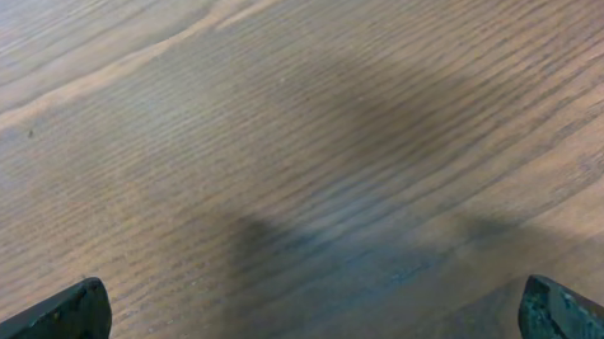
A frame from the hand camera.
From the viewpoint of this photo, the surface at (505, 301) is 13 cm away.
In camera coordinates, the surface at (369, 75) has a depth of 19 cm.
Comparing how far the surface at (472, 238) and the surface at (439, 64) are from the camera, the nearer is the surface at (472, 238).
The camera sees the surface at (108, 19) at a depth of 26 cm.
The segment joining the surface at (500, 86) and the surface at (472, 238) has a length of 7 cm.
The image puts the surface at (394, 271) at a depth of 14 cm.
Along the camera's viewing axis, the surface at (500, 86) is 17 cm out.
